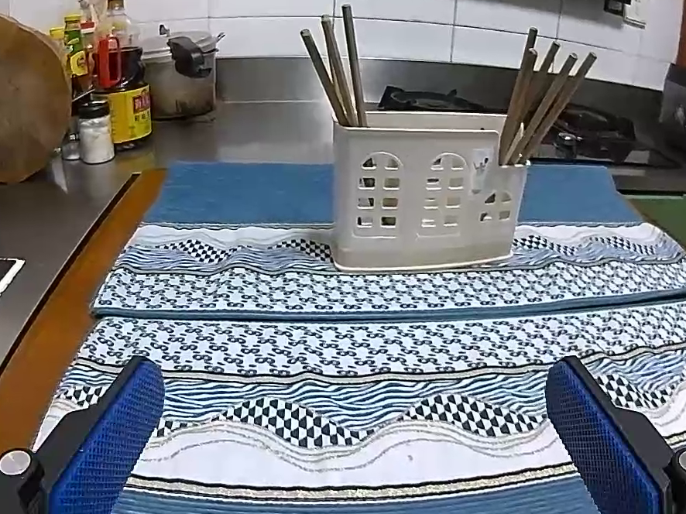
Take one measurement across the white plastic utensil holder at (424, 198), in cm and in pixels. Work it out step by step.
True span ~ 15.6 cm
Opposite edges: (430, 113), (430, 268)
Span in pixels = 268 - 113 = 155 px
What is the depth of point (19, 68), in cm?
59.7
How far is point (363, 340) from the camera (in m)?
0.378
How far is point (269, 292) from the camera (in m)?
0.425
